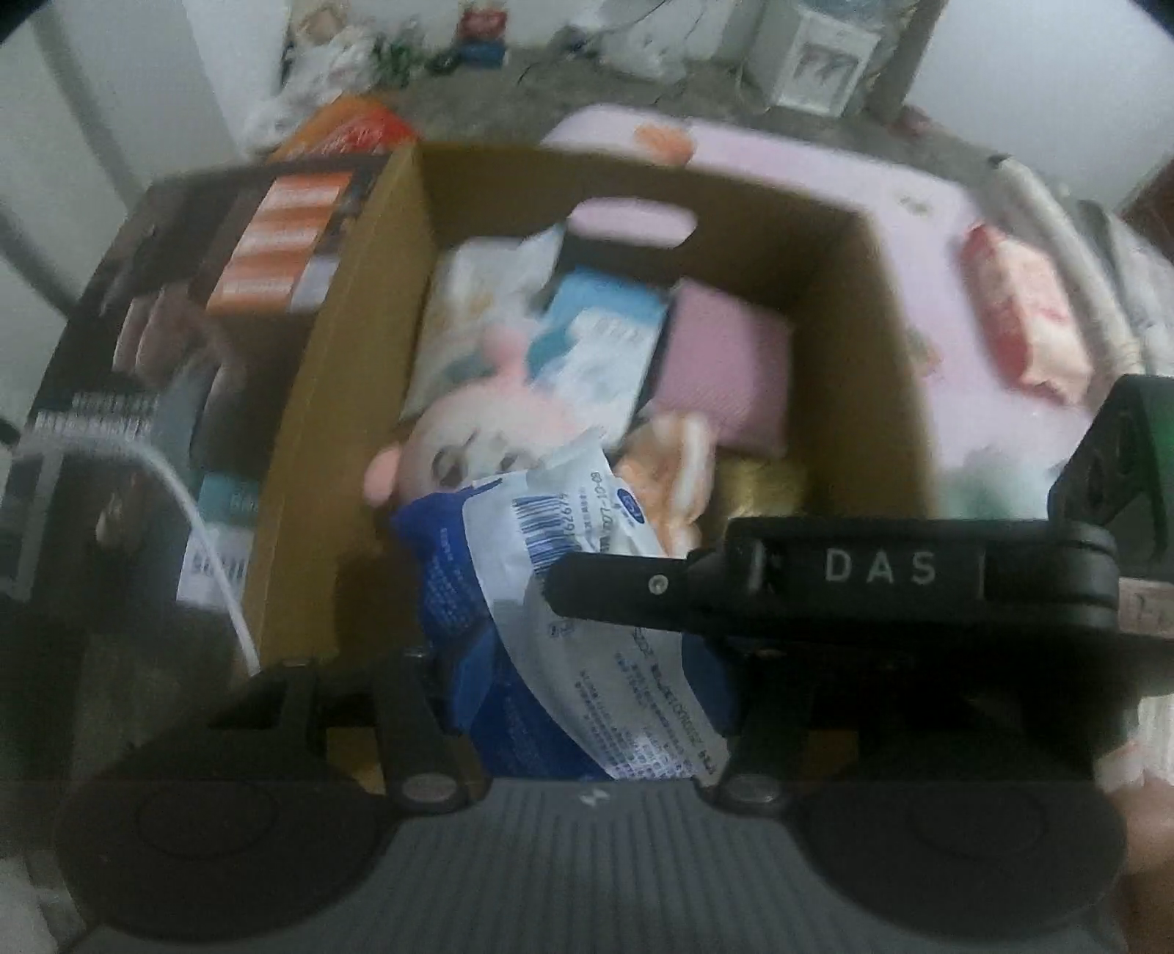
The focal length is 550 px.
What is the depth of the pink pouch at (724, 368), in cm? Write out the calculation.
True span ≈ 8.7 cm
Edge pixels: (657, 349), (790, 387)
Span in pixels = √((790 - 657)² + (387 - 349)²) = 138 px
Distance = focal length × true span / span in pixels = 550 × 8.7 / 138 = 34.7 cm
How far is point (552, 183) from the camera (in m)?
0.29
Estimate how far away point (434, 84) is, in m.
1.13
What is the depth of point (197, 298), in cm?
39.4
